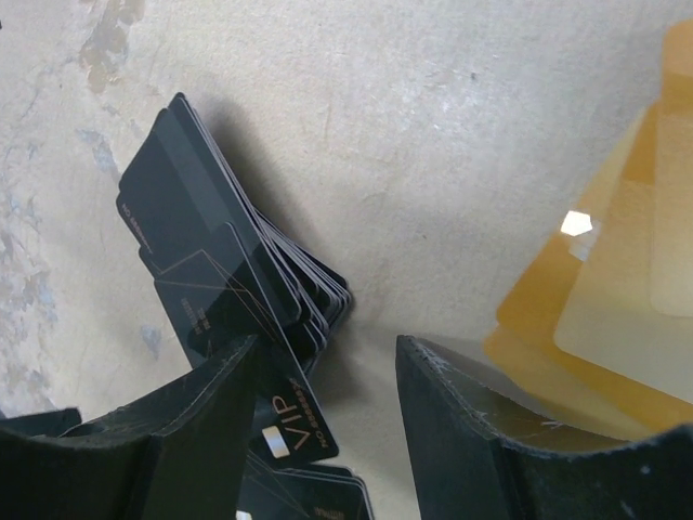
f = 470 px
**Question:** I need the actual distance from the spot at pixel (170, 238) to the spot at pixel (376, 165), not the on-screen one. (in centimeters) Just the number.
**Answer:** 8.4

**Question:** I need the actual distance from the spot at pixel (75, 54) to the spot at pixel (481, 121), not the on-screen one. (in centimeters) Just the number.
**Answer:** 20.0

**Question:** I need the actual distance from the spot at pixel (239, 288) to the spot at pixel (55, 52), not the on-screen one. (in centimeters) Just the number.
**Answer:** 17.2

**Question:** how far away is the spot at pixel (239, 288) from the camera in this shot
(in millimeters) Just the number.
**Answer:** 159

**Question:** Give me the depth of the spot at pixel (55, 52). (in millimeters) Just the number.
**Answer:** 229

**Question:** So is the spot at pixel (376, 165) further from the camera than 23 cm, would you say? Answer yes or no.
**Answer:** No.

